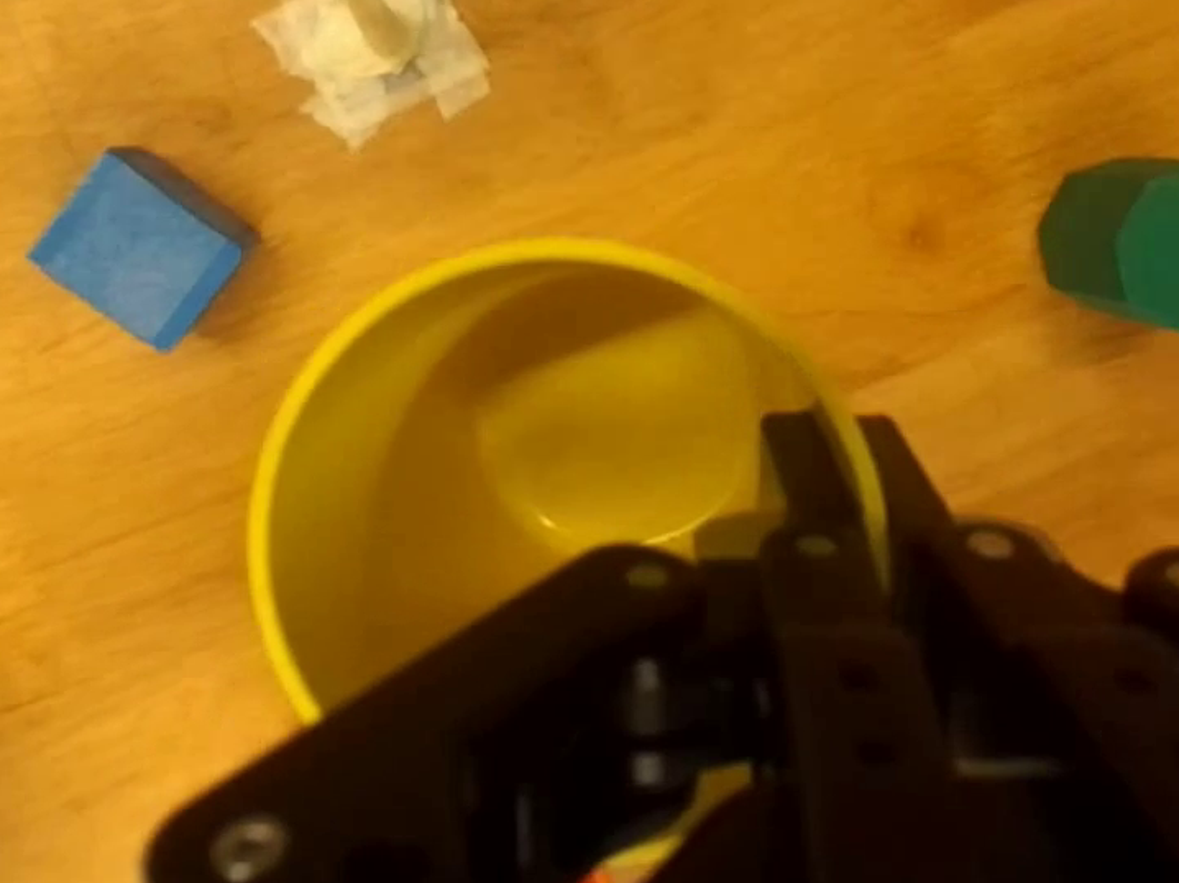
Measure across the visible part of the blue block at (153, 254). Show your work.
Actual size ≈ 3.4 cm
Edge pixels: (74, 194), (213, 299)
Size in the image = √((213 - 74)² + (299 - 194)²) = 174 px
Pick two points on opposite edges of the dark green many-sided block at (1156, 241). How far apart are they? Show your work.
Actual size ≈ 3.8 cm
Edge pixels: (1156, 160), (1156, 325)
Size in the image = 325 - 160 = 165 px
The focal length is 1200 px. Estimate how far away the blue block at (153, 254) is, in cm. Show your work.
Distance = focal length · actual size / size in the image = 1200 · 3.4 / 174 = 23.4 cm
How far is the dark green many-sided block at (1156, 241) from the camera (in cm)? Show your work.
Distance = focal length · actual size / size in the image = 1200 · 3.8 / 165 = 27.6 cm
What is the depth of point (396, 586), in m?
0.190
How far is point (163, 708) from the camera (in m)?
0.296
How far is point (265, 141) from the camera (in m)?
0.275
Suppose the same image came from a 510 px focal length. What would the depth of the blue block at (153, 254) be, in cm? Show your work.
Distance = focal length · actual size / size in the image = 510 · 3.4 / 174 = 10.0 cm
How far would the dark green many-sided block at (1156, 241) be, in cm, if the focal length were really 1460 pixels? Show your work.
Distance = focal length · actual size / size in the image = 1460 · 3.8 / 165 = 33.6 cm
